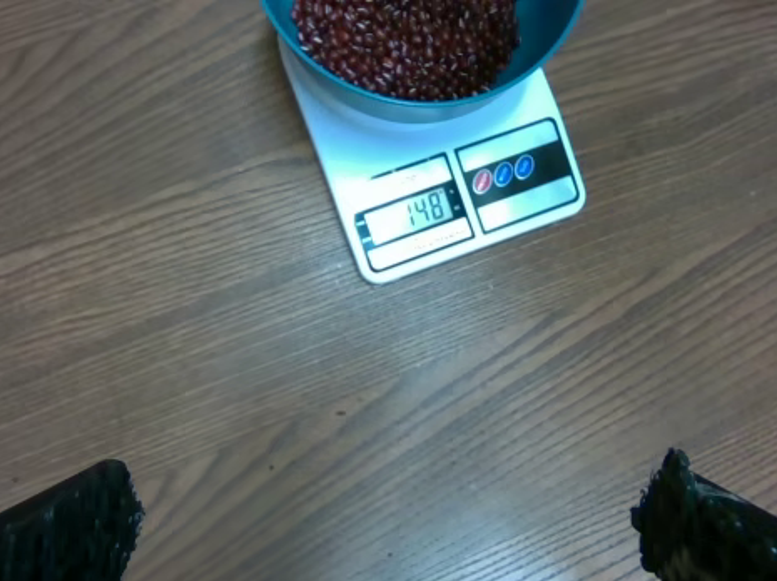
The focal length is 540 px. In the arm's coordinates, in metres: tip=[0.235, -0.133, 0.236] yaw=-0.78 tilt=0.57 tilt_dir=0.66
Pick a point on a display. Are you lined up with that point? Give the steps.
Display: pixel (416, 214)
Where the gripper would land: (364, 399)
Error right in the picture ≈ 0.029 m
Error up in the picture ≈ 0.113 m
Picture right, in the arm's axes = (cos(yaw), sin(yaw)) = (cos(-0.78), sin(-0.78)) = (0.711, -0.703)
Picture up, in the arm's axes = (-sin(yaw), cos(yaw)) = (0.703, 0.711)
Move = error right × picture right + error up × picture up = 0.029 × (0.711, -0.703) + 0.113 × (0.703, 0.711) = (0.100, 0.060) m
New position = tip + move = (0.235, -0.133) + (0.100, 0.060) = (0.335, -0.073) m
Length of the move = √(0.100² + 0.060²) = 0.117 m
Lined up (within 0.02 m)? 0.117 ≥ 0.02, so no
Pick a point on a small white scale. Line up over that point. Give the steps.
Small white scale: pixel (445, 186)
Where the gripper would land: (364, 399)
Error right in the picture ≈ 0.046 m
Error up in the picture ≈ 0.131 m
Picture right, in the arm's axes = (cos(yaw), sin(yaw)) = (cos(-0.78), sin(-0.78)) = (0.711, -0.703)
Picture up, in the arm's axes = (-sin(yaw), cos(yaw)) = (0.703, 0.711)
Move = error right × picture right + error up × picture up = 0.046 × (0.711, -0.703) + 0.131 × (0.703, 0.711) = (0.125, 0.061) m
New position = tip + move = (0.235, -0.133) + (0.125, 0.061) = (0.360, -0.072) m
Length of the move = √(0.125² + 0.061²) = 0.139 m
Already lined up (within 0.02 m)? 0.139 ≥ 0.02, so no
